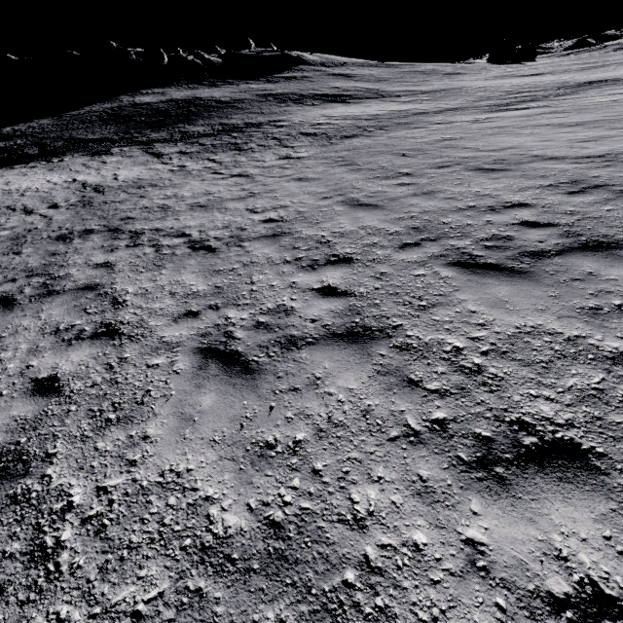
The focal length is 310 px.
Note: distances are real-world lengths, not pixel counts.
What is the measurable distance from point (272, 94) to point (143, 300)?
137 feet

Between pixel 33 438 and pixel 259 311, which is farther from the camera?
pixel 259 311

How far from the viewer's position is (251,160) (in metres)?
16.4

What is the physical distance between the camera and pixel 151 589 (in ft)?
7.16

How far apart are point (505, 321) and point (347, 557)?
10.2ft

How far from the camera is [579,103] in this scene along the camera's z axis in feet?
54.9

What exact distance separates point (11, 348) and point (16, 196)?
1632 centimetres

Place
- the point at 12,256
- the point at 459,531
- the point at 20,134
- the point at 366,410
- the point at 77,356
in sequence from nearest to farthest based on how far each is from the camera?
the point at 459,531 → the point at 366,410 → the point at 77,356 → the point at 12,256 → the point at 20,134

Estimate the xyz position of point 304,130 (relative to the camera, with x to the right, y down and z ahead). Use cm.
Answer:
(-50, -1231, 2123)

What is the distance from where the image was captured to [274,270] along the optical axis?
19.2 ft

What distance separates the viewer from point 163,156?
804 inches

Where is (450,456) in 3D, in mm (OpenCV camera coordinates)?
(1162, 1211, 2609)

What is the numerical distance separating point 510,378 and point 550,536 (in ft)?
4.62

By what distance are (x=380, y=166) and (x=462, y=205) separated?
5.16 meters

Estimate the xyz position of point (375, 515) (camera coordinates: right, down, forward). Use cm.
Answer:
(48, 153, 234)

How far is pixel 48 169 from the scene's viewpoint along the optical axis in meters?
20.7

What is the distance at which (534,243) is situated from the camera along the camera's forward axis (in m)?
5.21

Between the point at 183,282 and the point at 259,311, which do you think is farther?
the point at 183,282

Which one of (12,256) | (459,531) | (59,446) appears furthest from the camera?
(12,256)

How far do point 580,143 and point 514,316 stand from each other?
393 inches

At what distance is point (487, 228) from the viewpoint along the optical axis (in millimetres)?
5945

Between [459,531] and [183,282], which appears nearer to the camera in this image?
[459,531]

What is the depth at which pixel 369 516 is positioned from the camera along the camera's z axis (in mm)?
2342
